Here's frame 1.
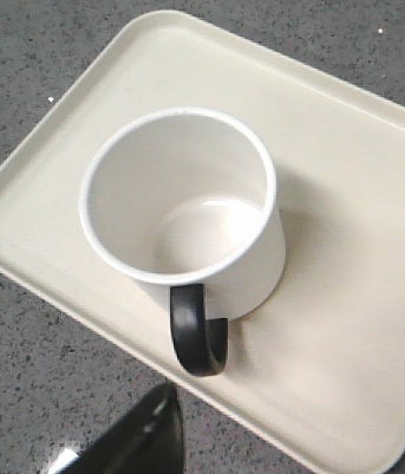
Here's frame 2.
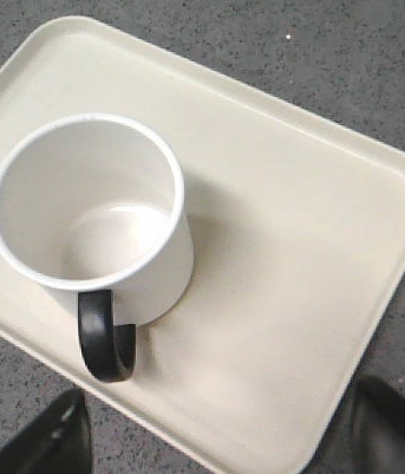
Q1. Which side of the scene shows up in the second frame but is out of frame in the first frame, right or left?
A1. right

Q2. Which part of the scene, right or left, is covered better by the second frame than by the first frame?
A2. right

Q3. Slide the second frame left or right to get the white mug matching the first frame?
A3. right

